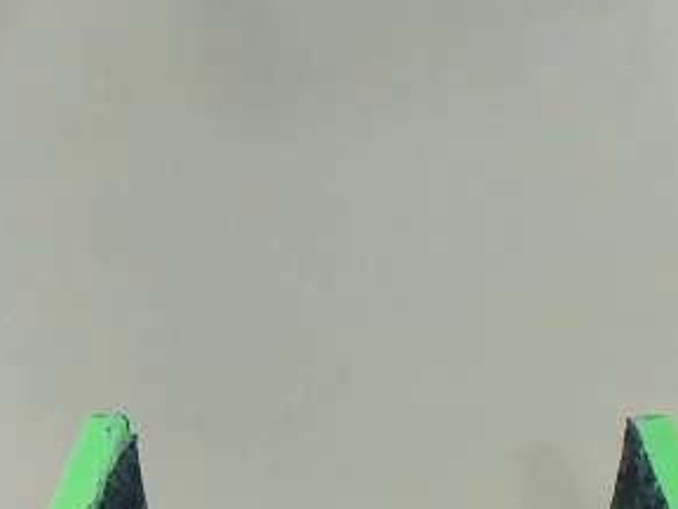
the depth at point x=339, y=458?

approximately 0.387 m

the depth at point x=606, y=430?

approximately 0.388 m

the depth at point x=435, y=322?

approximately 0.396 m

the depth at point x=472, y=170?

approximately 0.406 m

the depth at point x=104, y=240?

approximately 0.401 m

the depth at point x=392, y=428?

approximately 0.389 m

